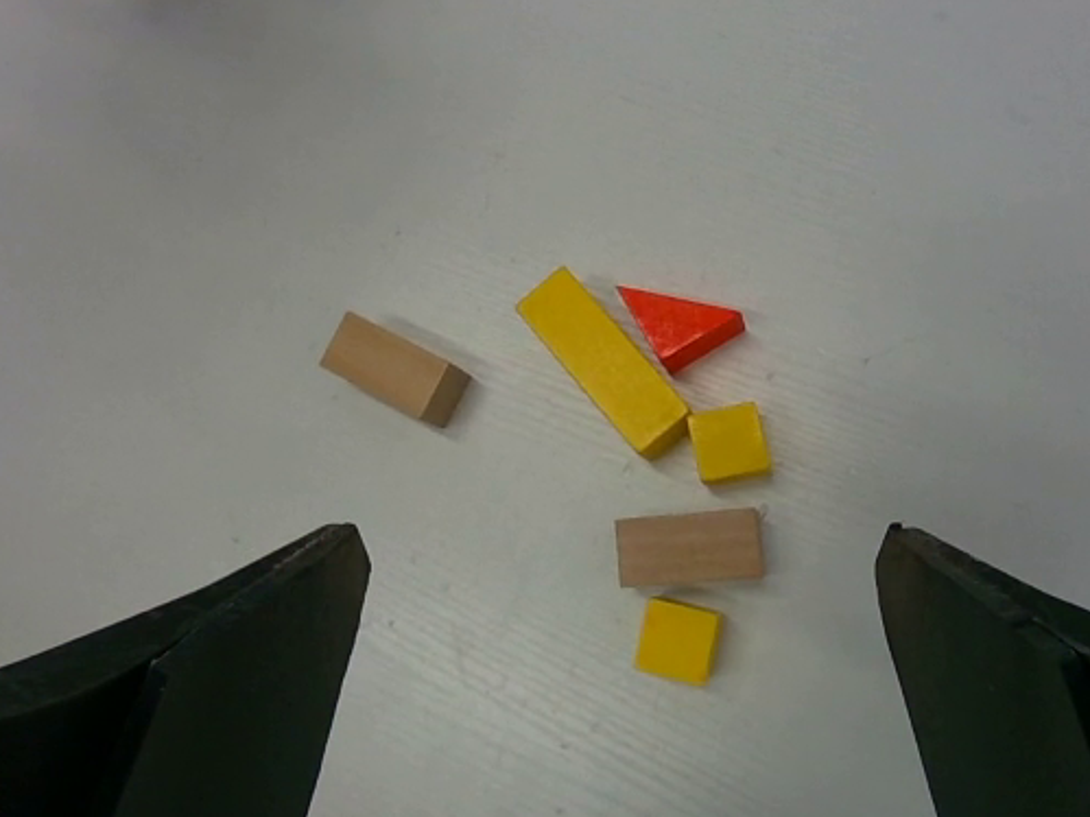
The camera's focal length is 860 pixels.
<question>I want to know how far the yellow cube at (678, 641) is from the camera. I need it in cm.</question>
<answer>~29.3 centimetres</answer>
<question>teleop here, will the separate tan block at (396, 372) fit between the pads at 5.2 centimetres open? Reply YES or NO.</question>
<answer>YES</answer>
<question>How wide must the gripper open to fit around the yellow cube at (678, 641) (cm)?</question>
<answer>~2.4 centimetres</answer>
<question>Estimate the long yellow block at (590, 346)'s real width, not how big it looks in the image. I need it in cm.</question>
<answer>~2.5 centimetres</answer>
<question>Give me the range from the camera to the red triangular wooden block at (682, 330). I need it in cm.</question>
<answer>~30.9 centimetres</answer>
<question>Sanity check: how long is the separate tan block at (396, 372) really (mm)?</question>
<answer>~55 millimetres</answer>
